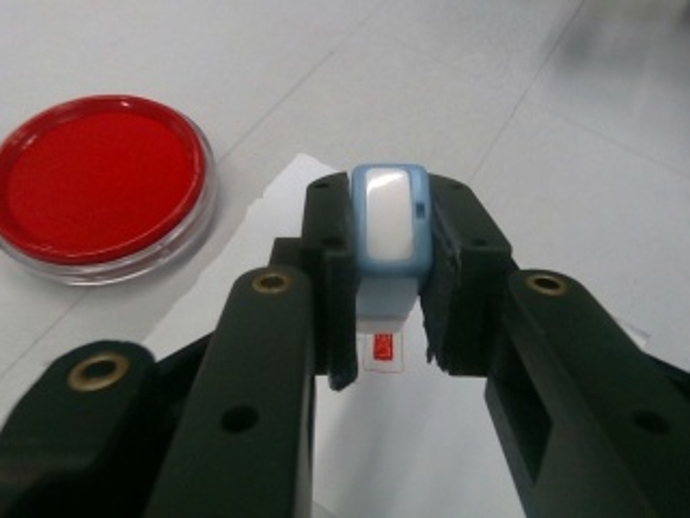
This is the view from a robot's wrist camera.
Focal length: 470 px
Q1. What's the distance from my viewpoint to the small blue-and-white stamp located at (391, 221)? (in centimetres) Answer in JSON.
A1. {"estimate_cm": 10.1}

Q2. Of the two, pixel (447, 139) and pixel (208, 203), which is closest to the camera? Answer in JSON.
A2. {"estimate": "pixel (208, 203)"}

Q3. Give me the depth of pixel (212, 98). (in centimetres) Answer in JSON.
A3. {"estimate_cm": 21.1}

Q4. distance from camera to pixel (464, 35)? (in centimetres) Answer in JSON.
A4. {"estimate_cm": 24.9}

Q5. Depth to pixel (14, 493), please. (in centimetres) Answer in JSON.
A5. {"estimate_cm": 4.0}

